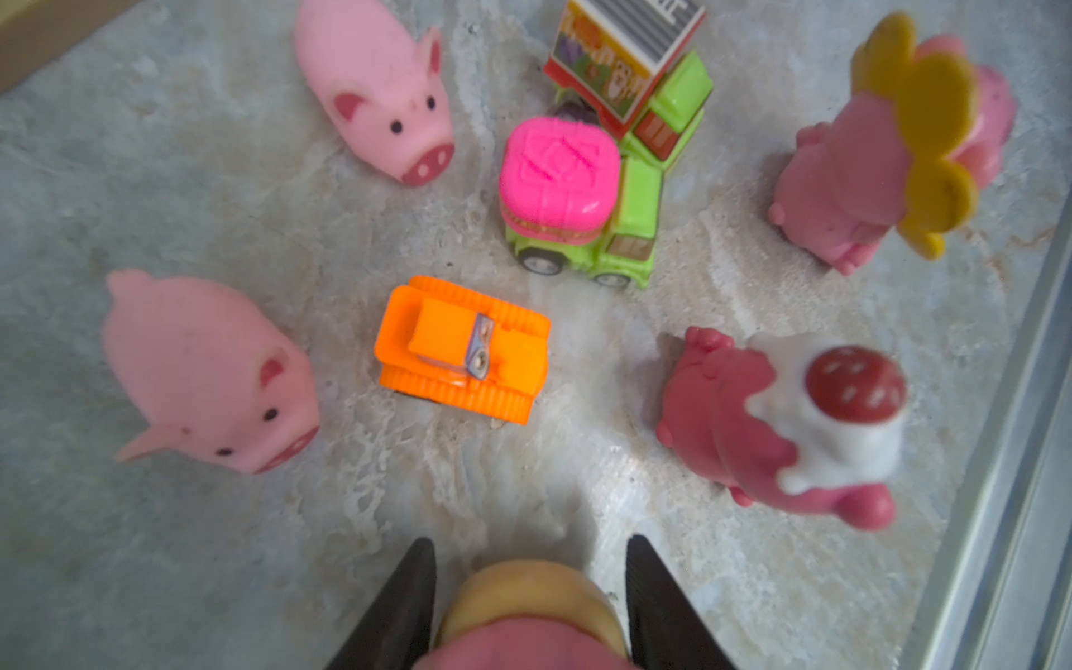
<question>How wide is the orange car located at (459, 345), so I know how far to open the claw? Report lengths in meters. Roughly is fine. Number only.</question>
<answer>0.03</answer>
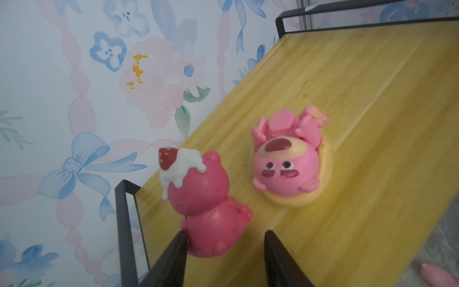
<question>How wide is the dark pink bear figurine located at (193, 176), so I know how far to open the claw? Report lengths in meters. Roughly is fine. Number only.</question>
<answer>0.03</answer>
